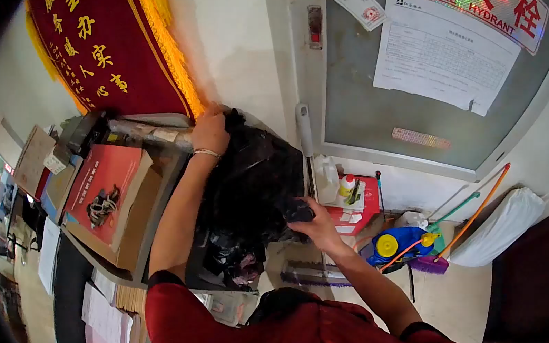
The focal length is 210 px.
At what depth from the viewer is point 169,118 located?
46.0 centimetres

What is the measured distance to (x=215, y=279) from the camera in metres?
0.82

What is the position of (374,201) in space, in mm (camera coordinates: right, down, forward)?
(468, 144, 918)

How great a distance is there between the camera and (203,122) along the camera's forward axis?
0.38m

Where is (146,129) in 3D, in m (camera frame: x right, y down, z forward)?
(-0.325, -0.105, 0.457)

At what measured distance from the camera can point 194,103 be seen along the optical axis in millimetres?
390

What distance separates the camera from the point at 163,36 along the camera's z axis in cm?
25.0

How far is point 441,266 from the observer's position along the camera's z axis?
1.01 m

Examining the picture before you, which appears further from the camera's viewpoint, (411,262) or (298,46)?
(411,262)

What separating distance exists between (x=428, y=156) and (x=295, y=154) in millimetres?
374

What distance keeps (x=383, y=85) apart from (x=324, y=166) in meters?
0.49

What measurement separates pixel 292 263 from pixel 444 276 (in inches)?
44.10

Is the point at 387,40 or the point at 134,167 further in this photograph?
the point at 134,167

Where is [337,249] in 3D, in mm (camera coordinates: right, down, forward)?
(113, 142, 356)

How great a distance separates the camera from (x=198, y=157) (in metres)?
0.36

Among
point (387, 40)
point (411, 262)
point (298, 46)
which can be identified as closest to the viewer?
point (387, 40)

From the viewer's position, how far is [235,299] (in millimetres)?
1032

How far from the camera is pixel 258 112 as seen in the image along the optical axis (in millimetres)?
415

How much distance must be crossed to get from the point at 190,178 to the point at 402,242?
1.09 metres

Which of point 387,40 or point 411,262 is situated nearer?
point 387,40

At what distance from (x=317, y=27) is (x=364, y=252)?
4.511 feet

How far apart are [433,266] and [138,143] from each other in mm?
1714

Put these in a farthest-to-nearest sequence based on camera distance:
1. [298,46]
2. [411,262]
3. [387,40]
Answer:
[411,262], [298,46], [387,40]
